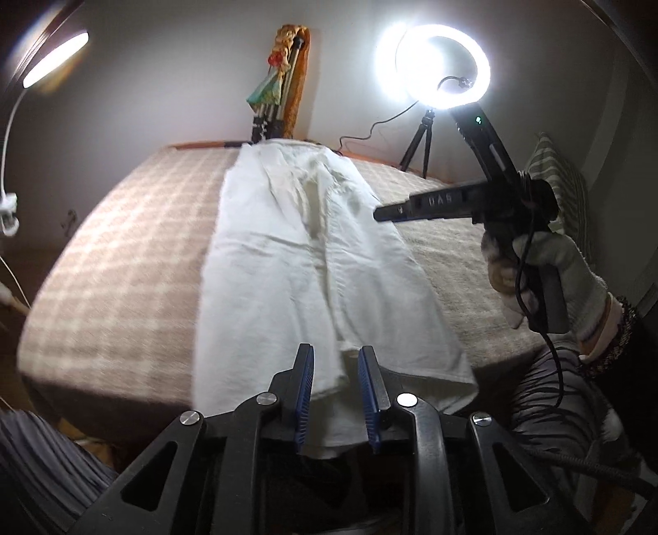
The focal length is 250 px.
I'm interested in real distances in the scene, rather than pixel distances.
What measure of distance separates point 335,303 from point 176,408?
6.10 inches

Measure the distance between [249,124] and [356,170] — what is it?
32.8 cm

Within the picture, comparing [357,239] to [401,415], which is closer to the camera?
[401,415]

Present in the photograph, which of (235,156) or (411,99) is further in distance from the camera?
(411,99)

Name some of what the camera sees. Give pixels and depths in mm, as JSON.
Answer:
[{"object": "checked bed cover", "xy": [123, 255], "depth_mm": 204}]

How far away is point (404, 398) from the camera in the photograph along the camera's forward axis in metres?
0.08

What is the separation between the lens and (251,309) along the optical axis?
0.19m

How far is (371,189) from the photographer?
454mm

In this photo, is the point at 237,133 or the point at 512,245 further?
the point at 237,133

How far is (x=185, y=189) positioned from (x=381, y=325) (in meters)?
0.34

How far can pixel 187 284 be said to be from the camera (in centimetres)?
20.1

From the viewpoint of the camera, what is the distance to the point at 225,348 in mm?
158

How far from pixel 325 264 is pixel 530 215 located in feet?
0.67

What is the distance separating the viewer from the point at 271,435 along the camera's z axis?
0.214 ft

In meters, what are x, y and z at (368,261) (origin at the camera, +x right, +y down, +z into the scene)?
(0.040, -0.024, 0.270)

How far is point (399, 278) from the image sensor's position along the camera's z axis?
254 mm

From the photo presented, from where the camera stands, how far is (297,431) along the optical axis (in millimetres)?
70

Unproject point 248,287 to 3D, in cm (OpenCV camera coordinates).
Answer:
(-7.0, 0.3, 20.5)
